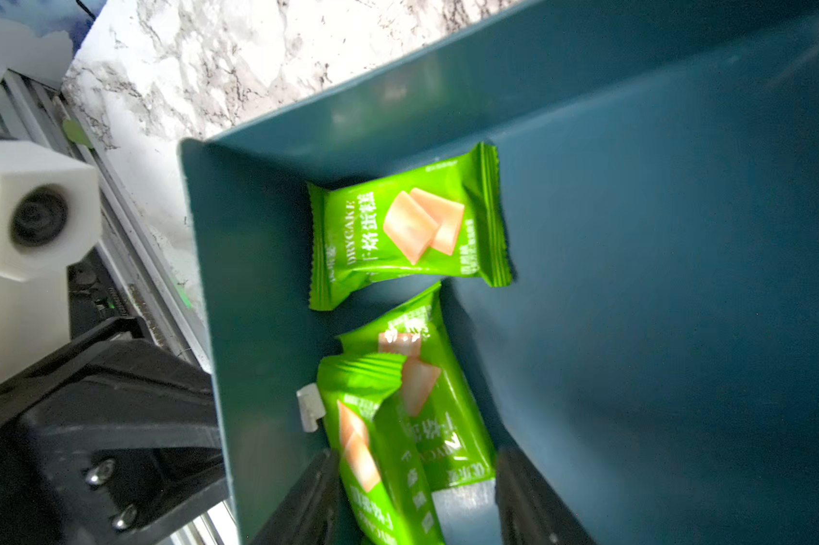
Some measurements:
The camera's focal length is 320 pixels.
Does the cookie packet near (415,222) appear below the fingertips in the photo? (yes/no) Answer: No.
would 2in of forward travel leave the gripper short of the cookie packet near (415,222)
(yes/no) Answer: Yes
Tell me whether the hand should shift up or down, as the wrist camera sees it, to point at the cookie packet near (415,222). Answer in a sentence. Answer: Go up.
